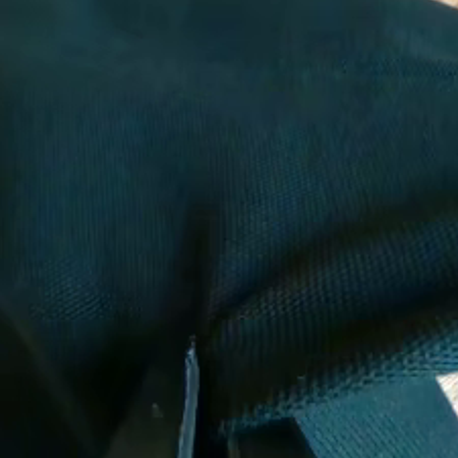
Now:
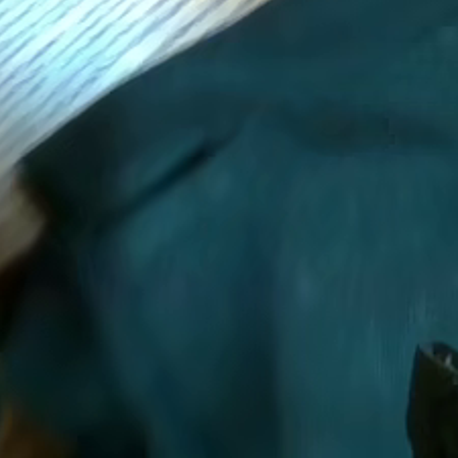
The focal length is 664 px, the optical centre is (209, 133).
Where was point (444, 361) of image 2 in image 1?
on the gripper
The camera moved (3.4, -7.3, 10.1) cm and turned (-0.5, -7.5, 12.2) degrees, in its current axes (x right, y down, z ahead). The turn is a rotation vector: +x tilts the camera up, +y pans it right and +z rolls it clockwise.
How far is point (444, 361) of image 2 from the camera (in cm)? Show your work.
Same point in image 1: it moves with the camera, so can't triangulate
Depth by eye ~ 8.6 cm
